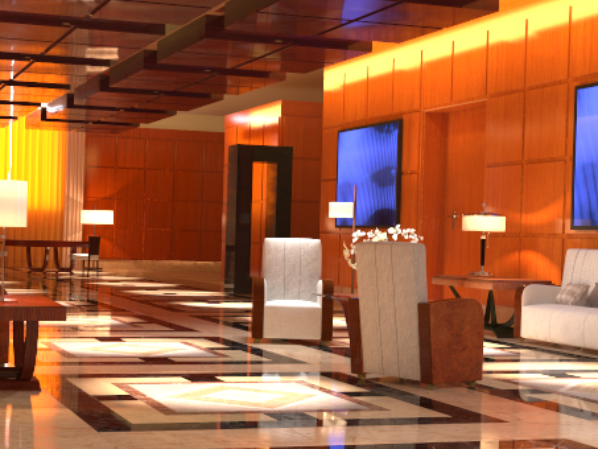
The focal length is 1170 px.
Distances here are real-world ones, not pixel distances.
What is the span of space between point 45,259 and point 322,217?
8772mm

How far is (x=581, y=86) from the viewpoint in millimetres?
12043

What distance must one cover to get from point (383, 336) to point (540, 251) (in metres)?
5.16

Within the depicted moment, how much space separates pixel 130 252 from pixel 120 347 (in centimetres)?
2097

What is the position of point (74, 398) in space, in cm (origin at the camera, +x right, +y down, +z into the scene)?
(-131, 101, 673)

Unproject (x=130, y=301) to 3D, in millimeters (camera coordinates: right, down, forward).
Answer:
(-2380, 1088, 16323)

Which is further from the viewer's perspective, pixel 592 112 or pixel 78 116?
pixel 78 116

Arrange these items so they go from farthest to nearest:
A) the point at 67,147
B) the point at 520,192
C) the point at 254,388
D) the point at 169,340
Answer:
the point at 67,147
the point at 520,192
the point at 169,340
the point at 254,388

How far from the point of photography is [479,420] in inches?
256

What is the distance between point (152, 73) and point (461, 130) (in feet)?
15.1

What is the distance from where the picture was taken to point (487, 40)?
13.9 meters

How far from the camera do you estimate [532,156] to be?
1290 centimetres

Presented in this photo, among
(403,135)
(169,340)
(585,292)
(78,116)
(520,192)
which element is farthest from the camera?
(78,116)

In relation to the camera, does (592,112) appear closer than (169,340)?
No

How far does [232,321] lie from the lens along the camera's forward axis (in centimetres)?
1322

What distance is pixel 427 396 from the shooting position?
7402mm

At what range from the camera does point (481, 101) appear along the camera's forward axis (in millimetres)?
14024

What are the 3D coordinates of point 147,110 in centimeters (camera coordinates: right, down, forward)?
(-292, -220, 2239)

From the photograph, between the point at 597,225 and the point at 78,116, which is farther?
the point at 78,116

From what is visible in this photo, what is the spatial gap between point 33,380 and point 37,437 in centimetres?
175

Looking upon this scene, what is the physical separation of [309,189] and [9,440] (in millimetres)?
16871

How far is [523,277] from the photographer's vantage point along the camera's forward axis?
12989 millimetres

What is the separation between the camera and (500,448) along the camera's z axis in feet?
18.5
